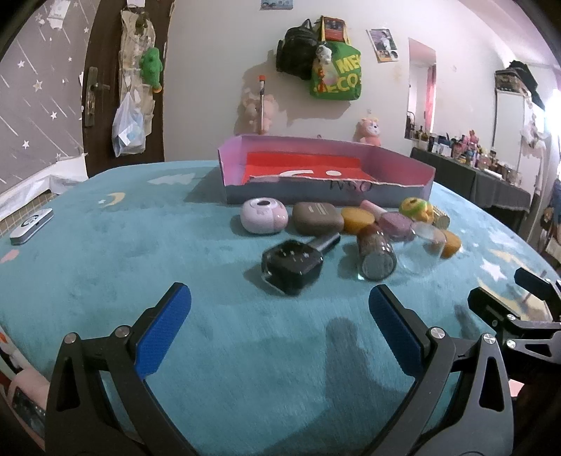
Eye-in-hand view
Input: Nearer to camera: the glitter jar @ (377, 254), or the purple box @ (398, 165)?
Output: glitter jar
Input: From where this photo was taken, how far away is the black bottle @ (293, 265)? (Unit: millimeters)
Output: 134
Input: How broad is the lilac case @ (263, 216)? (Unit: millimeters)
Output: 45
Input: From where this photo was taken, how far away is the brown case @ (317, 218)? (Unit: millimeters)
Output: 203
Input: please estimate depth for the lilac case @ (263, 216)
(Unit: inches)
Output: 7.7
